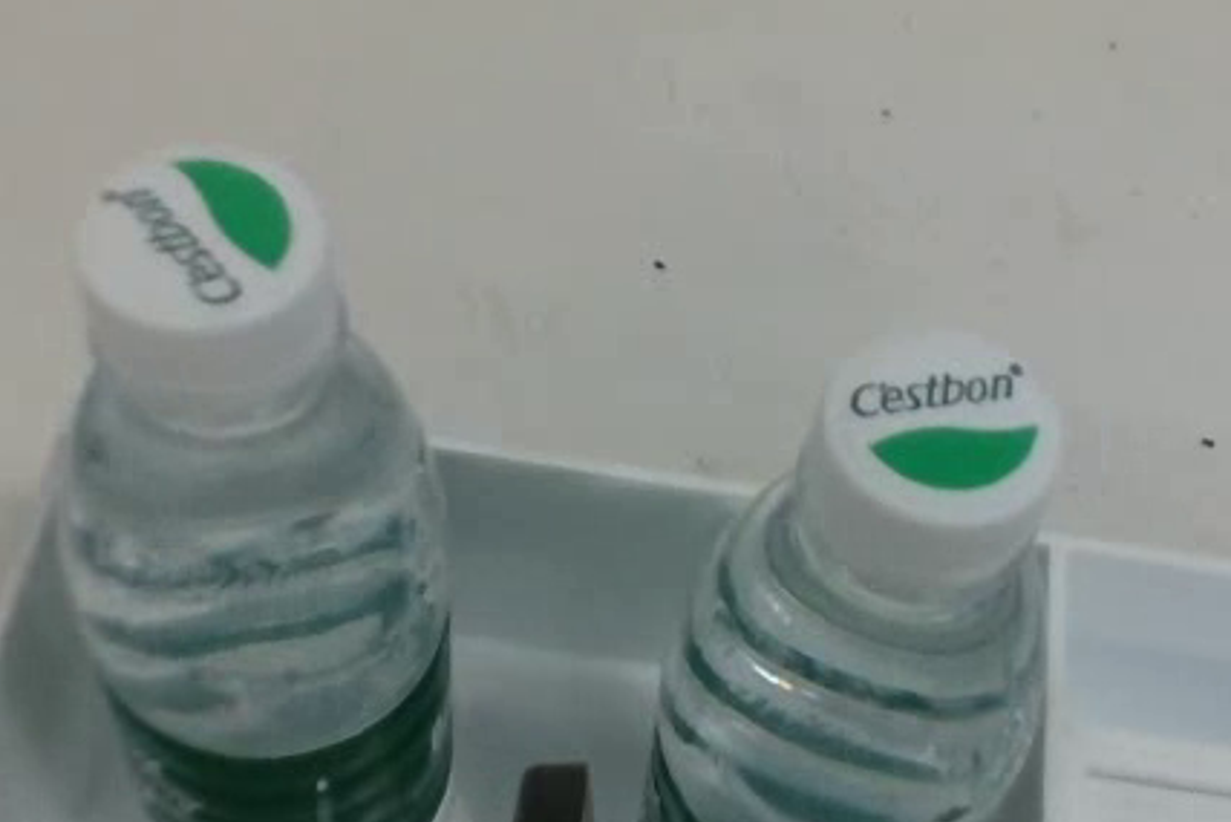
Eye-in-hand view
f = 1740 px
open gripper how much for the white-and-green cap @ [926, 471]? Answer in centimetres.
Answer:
2.8 centimetres
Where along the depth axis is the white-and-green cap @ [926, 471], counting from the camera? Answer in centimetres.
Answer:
20.6 centimetres
